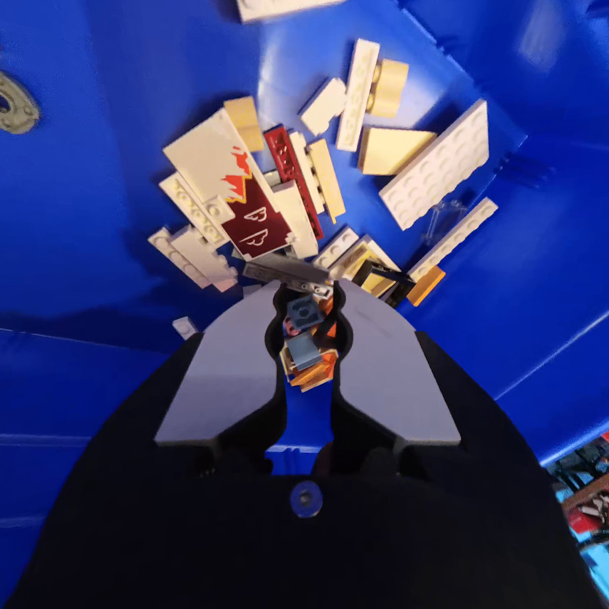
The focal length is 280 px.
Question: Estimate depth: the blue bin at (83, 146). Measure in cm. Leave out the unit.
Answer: 9.9

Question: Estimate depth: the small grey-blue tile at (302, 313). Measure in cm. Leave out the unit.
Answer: 14.9

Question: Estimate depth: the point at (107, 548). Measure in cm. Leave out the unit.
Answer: 4.6

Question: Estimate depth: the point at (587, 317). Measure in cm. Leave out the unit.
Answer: 9.9

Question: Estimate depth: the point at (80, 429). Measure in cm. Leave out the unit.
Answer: 12.6

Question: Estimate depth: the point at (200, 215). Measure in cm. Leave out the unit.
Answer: 11.6

